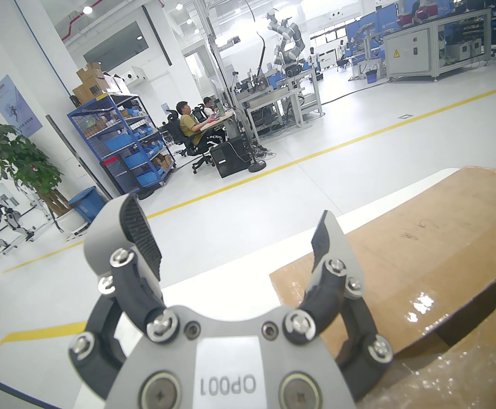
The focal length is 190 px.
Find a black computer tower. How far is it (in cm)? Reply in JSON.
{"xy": [231, 158], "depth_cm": 264.3}
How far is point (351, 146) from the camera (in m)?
2.058
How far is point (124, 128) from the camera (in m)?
3.309
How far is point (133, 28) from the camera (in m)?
4.175
